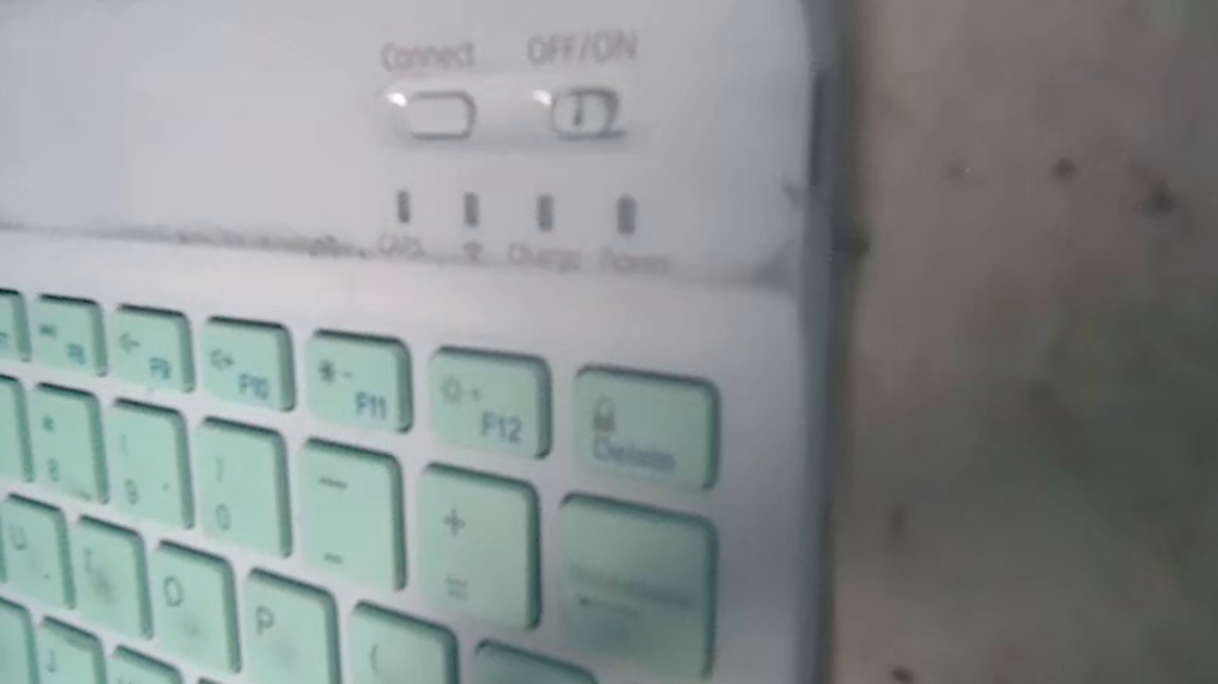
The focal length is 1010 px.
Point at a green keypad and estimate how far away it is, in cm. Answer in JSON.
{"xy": [474, 508], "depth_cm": 10.0}
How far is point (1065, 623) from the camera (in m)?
0.08
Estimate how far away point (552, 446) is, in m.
0.10
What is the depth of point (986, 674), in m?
0.08
